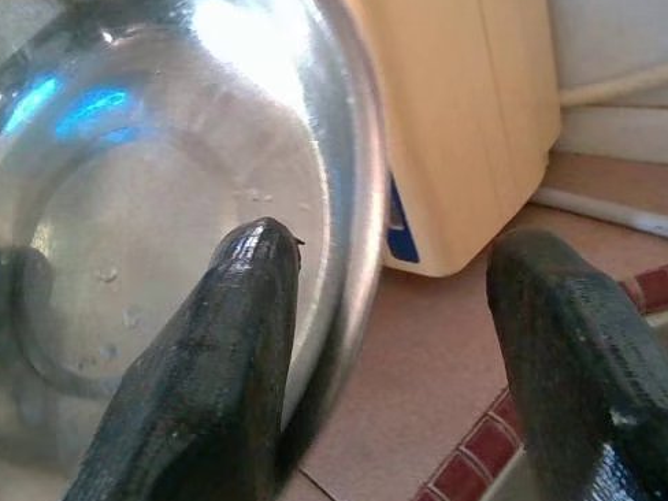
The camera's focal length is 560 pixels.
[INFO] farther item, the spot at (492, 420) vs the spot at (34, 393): The spot at (492, 420)
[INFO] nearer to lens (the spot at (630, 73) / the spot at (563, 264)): The spot at (563, 264)
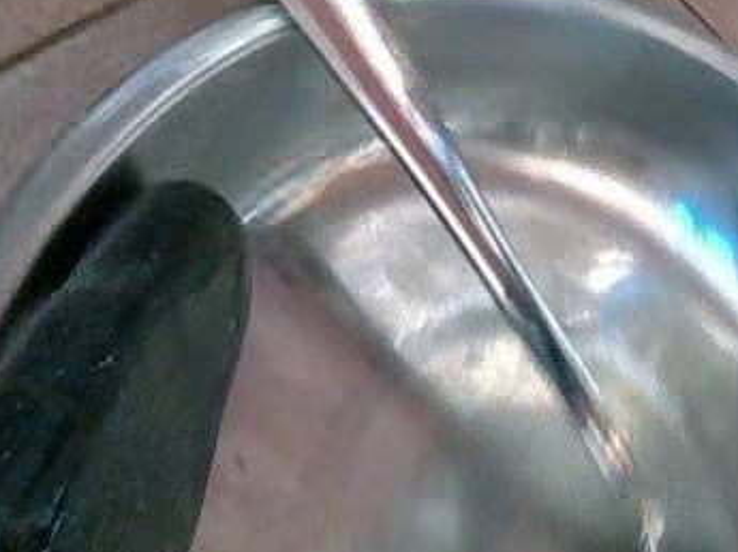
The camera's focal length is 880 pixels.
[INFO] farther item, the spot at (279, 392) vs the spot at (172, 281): The spot at (279, 392)
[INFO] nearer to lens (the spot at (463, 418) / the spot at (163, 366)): The spot at (163, 366)
